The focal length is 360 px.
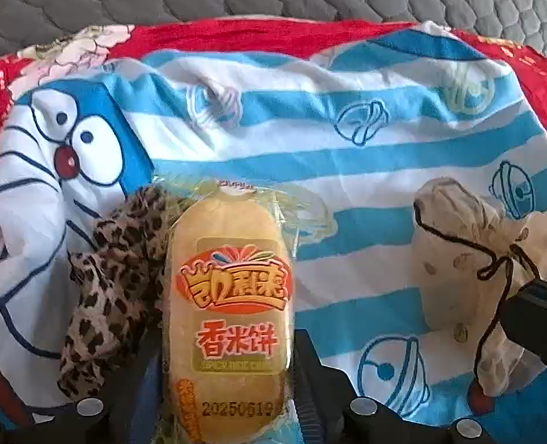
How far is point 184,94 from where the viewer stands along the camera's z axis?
0.17 m

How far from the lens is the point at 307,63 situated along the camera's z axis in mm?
186

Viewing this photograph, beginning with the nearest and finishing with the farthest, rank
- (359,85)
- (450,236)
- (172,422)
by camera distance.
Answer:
(172,422) < (450,236) < (359,85)

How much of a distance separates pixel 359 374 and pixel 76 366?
108 mm

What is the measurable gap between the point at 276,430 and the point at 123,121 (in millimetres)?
153

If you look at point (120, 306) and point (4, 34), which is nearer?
point (120, 306)

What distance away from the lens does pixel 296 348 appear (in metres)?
0.10

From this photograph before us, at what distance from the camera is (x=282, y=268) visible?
113mm

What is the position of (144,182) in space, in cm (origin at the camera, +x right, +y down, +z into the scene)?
(-6.4, -2.1, 17.2)

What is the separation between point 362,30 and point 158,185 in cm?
26.0

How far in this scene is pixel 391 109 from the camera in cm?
18.9

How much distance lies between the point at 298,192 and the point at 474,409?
138 mm

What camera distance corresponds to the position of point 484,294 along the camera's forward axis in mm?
120

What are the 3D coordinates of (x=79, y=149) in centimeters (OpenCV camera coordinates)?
(-9.1, -3.6, 15.0)

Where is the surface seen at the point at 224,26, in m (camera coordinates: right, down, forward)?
(-0.038, -0.172, 0.279)

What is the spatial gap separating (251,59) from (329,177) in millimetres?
80

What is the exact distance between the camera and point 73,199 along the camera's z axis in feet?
0.48

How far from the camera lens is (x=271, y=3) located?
0.35m

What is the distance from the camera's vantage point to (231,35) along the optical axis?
0.887 feet

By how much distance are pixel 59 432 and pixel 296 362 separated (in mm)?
68

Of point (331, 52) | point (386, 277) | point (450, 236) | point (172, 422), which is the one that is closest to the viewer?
point (172, 422)

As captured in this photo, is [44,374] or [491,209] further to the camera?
[491,209]

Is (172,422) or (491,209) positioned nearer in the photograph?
(172,422)
